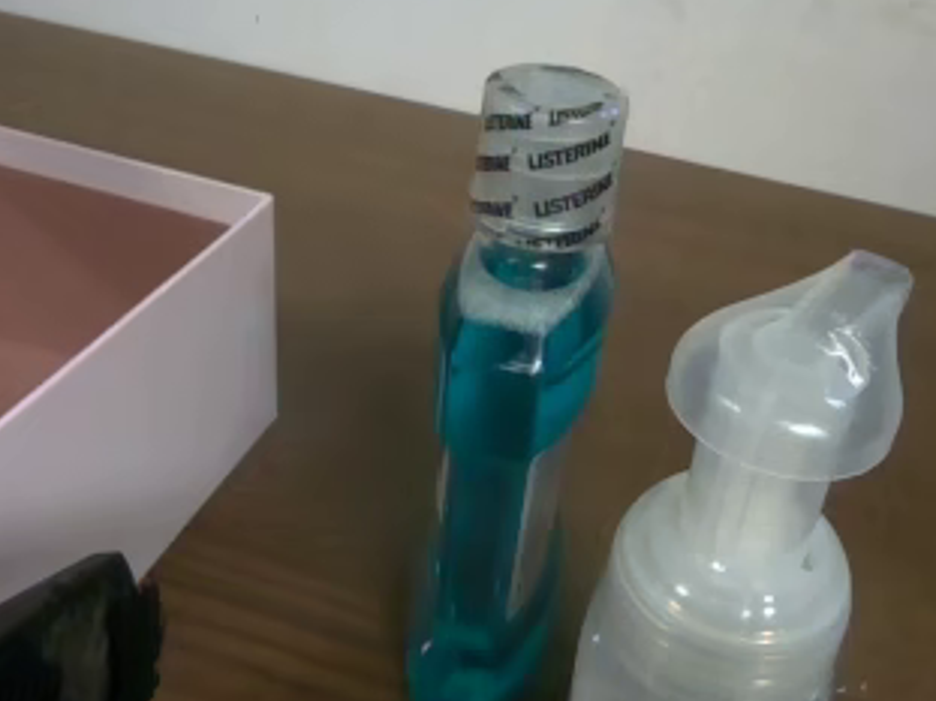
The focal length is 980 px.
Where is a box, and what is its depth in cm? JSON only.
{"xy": [40, 407], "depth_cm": 22.0}
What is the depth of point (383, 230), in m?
0.492
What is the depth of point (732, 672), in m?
0.153
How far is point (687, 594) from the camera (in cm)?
15.5
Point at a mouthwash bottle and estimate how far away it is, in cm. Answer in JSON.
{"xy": [531, 281], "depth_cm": 21.0}
